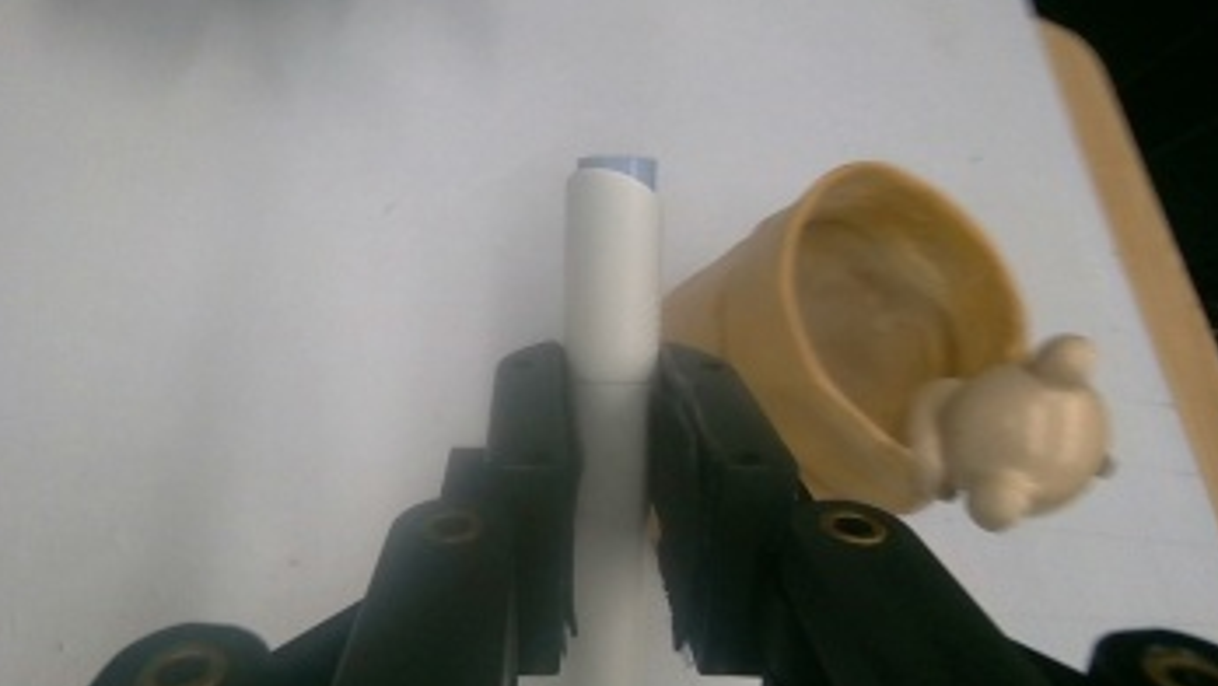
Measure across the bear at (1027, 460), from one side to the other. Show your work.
Physical size: about 2.6 cm
Edge pixels: (991, 369), (1048, 512)
Apparent size = sqrt((1048 - 991)^2 + (512 - 369)^2) = 154 px
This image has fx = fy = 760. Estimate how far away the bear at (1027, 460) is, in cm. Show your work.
Depth = focal length * physical size / apparent size = 760 * 2.6 / 154 = 12.8 cm
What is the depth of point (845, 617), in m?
0.061
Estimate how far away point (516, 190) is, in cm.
23.0
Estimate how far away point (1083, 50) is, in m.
0.476
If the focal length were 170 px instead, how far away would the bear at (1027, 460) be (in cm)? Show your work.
Depth = focal length * physical size / apparent size = 170 * 2.6 / 154 = 2.9 cm
